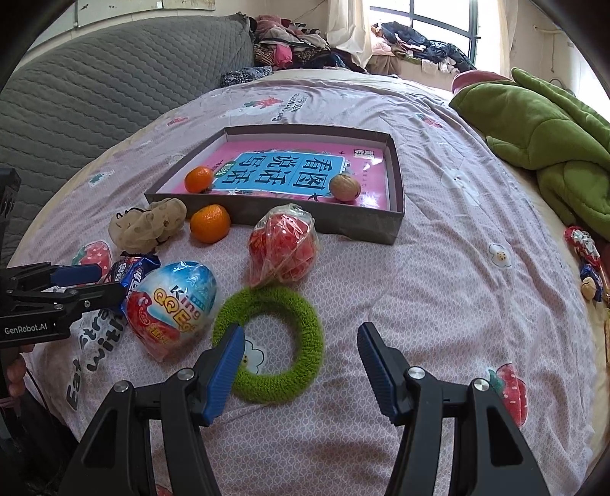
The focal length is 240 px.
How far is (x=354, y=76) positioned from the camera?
0.984 m

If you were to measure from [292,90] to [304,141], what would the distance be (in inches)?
18.69

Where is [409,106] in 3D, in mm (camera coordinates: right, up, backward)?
(301, 455, -498)

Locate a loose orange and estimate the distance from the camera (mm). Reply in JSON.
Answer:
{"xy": [211, 223], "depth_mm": 205}

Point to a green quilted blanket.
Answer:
(541,126)

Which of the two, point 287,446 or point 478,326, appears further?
point 478,326

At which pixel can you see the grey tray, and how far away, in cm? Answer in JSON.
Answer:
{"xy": [397, 214], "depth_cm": 18.6}

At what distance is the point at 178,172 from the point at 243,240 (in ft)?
0.622

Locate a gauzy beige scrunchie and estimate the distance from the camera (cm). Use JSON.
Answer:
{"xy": [147, 225], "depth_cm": 18.2}

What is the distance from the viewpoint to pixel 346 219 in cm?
20.3

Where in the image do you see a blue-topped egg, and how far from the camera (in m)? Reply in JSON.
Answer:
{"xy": [172, 305], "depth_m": 0.123}

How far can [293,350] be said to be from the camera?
5.90 inches

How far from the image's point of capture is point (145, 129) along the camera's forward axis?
0.566 m

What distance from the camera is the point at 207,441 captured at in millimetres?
109

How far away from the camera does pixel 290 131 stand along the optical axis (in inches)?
14.01

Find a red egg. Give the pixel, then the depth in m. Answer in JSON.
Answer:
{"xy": [284, 246], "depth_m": 0.143}

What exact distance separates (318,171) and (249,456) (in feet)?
1.008

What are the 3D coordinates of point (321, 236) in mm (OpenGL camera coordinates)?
(17, 28, -211)

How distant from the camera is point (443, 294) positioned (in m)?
0.169

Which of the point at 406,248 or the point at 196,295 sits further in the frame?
the point at 406,248

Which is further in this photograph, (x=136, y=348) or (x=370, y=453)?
(x=136, y=348)

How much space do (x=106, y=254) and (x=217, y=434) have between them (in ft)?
0.813

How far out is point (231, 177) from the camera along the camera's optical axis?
296 millimetres
